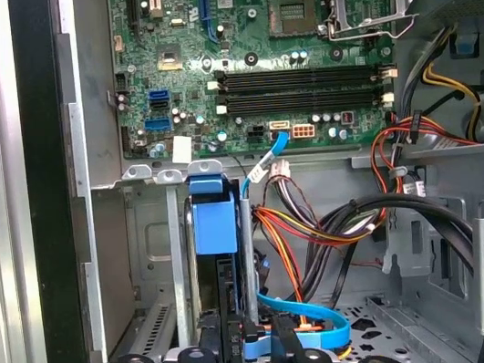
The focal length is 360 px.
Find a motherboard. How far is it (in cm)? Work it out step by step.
Pixel: (229, 61)
Edge pixels: (114, 68), (394, 68)
Apparent size = 394 - 114 = 280 px
Physical size ~ 24.5 cm
Depth = focal length * physical size / apparent size = 360 * 24.5 / 280 = 31.5 cm
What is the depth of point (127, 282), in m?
0.32
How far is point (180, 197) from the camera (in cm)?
19.5
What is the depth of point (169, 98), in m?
0.32
